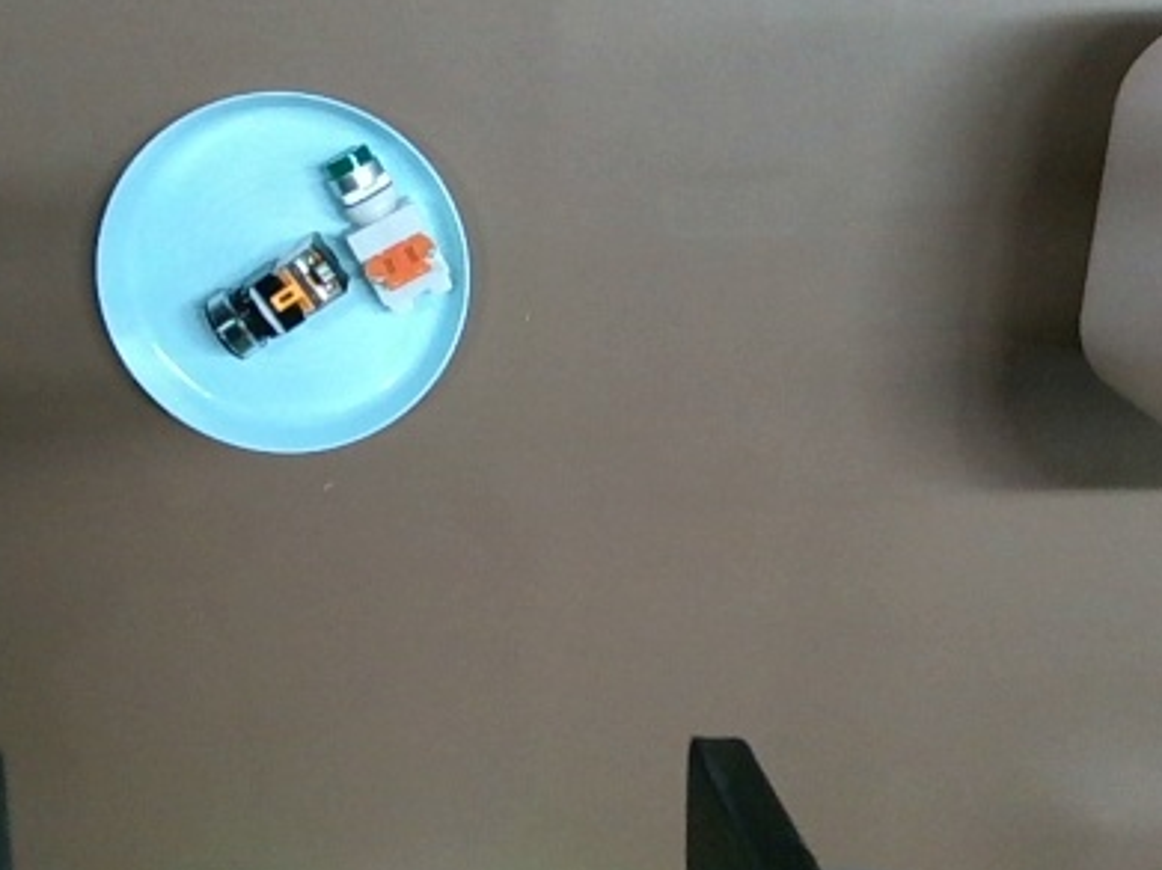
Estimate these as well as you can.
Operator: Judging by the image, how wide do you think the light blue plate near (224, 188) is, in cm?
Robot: Around 18.5 cm, I'd say.
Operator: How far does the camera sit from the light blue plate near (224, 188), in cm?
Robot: 57.1 cm or so.
